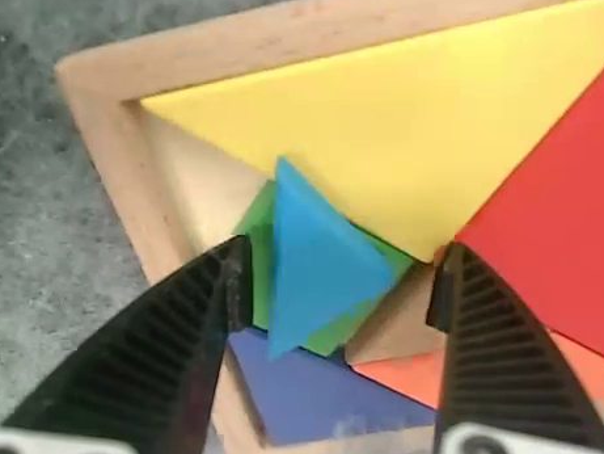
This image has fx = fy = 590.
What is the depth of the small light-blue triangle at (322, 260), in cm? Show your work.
Actual span ≈ 2.2 cm
Edges: (275, 258), (386, 263)
Span in pixels = sqrt((386 - 275)^2 + (263 - 258)^2) = 111 px
Distance from the camera = focal length * actual span / span in pixels = 590 * 2.2 / 111 = 11.7 cm
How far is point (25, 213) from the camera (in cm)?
13.5
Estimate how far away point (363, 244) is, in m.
0.118
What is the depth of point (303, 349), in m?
0.141
